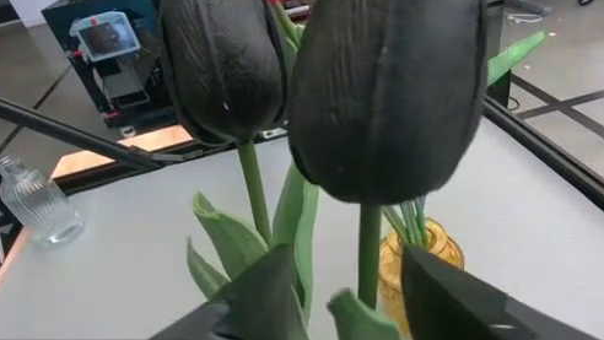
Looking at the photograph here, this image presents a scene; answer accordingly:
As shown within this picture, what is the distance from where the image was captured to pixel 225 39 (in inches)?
3.59

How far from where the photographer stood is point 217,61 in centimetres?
9.2

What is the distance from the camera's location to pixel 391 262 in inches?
12.24

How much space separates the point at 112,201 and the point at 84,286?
15.7 cm

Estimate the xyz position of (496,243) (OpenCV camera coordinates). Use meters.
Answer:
(0.200, 0.076, 0.396)

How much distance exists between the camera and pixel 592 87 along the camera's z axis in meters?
2.15

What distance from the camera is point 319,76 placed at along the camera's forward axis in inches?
3.13

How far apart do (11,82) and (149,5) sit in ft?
7.81

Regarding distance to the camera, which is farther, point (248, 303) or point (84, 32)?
point (84, 32)

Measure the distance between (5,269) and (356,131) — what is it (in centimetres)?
61.8

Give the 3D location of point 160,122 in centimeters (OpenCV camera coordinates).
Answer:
(-97.5, -32.7, 277.0)

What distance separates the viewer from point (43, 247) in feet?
1.79

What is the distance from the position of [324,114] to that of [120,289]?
1.480 feet

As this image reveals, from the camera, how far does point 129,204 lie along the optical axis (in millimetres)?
580

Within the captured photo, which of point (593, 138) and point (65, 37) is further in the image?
point (65, 37)

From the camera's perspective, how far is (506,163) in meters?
0.49

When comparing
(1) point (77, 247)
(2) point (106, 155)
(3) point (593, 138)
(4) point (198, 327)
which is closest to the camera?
(4) point (198, 327)

